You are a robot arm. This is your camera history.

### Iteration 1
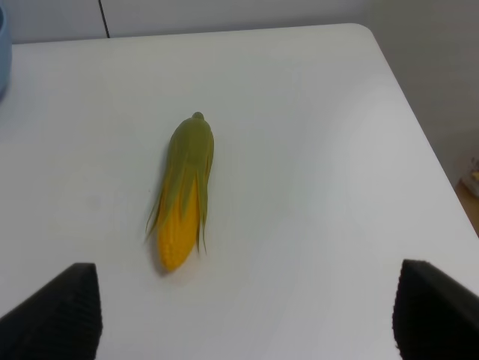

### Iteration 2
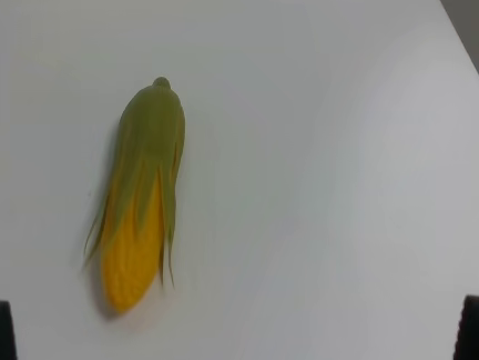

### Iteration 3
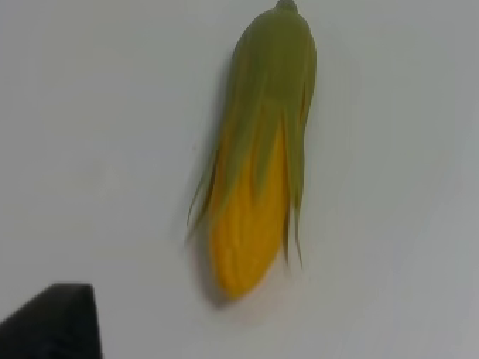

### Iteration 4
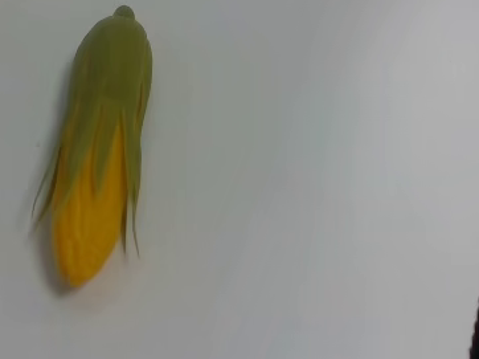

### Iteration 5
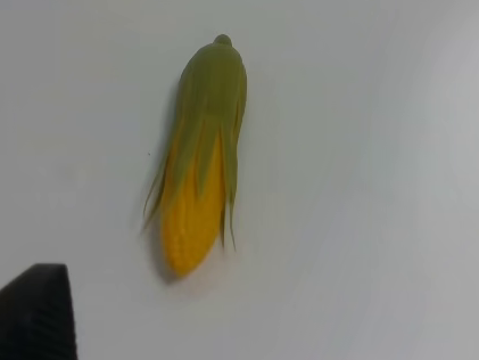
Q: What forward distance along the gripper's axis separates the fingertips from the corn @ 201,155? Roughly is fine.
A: 0.30 m
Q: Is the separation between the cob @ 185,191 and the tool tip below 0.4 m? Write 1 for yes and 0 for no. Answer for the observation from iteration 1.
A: 1
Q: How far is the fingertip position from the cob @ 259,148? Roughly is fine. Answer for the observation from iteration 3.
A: 0.32 m
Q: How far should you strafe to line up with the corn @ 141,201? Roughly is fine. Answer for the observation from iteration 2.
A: 0.05 m left
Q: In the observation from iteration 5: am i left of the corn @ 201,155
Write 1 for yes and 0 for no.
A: 0
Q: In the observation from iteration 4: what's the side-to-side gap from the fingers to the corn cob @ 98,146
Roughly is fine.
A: 0.06 m left
